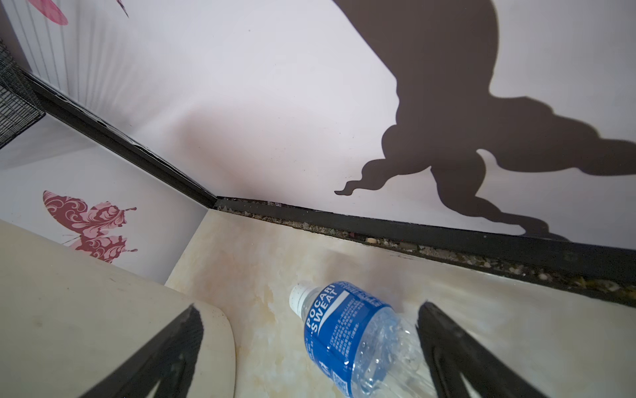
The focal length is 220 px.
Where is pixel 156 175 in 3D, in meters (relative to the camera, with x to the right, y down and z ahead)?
(-0.366, -0.029, 0.536)

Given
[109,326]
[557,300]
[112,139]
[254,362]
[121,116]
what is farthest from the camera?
[112,139]

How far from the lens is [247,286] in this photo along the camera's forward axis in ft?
1.094

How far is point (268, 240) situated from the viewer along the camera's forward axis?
0.359 meters

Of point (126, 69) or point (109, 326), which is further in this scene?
point (126, 69)

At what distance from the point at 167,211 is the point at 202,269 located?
22.0 centimetres

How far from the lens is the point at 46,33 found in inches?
10.32

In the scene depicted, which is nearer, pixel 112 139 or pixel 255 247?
pixel 255 247

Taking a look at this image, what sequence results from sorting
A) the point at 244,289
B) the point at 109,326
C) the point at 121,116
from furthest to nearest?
the point at 121,116 → the point at 244,289 → the point at 109,326

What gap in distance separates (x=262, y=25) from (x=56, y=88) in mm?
493

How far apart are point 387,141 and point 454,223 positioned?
0.103 meters

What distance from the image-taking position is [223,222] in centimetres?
48.7

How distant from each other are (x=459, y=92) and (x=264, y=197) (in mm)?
362

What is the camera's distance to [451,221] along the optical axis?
212 millimetres

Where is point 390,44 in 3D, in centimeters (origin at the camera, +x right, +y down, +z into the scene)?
(4.6, -7.7, 12.6)

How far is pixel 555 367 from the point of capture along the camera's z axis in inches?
5.16

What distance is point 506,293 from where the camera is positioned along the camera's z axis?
0.524ft

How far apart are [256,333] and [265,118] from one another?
0.798 ft

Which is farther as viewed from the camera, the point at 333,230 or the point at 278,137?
the point at 333,230

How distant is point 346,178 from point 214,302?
289 mm

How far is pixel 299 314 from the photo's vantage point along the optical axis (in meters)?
0.203

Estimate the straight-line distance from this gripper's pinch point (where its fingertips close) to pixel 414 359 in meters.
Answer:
0.135

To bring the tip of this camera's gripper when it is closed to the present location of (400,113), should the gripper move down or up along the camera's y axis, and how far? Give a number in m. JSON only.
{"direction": "up", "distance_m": 0.101}

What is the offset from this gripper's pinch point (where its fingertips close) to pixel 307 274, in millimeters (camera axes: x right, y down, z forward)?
(-1, 49, 182)

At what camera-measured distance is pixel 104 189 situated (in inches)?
19.17

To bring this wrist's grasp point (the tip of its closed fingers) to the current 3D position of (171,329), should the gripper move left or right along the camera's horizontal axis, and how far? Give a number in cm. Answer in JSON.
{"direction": "left", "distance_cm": 4.8}

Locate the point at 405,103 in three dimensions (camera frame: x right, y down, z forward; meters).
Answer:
(0.066, -0.054, 0.152)
